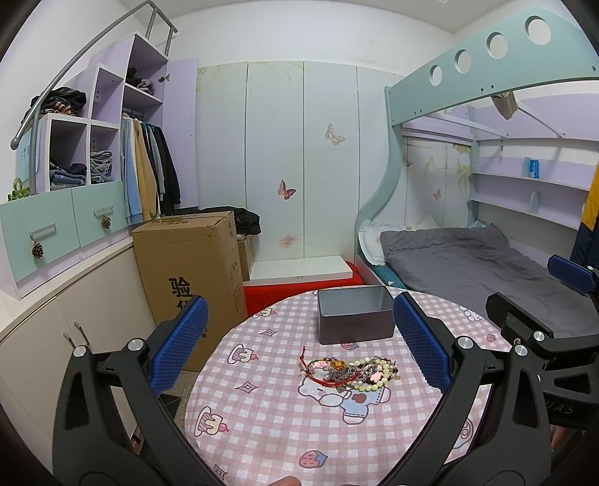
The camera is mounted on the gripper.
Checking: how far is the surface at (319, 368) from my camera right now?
~0.32 metres

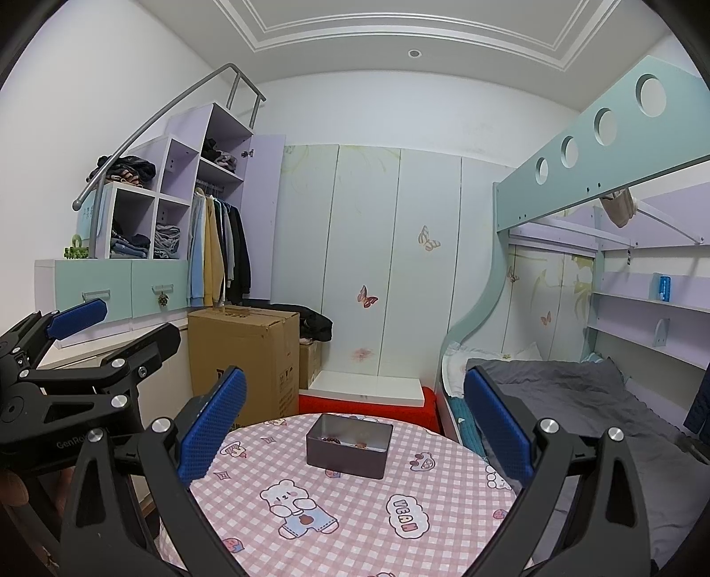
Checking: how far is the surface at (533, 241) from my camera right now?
~1.45 metres

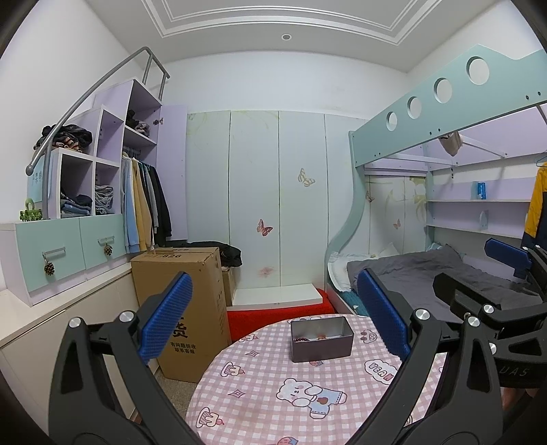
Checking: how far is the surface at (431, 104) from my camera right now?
~0.69 metres

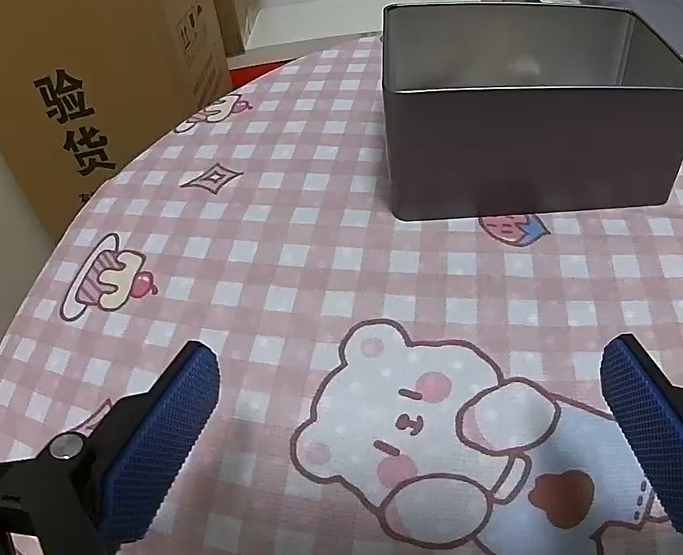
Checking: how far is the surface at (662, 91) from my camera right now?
~0.16 metres

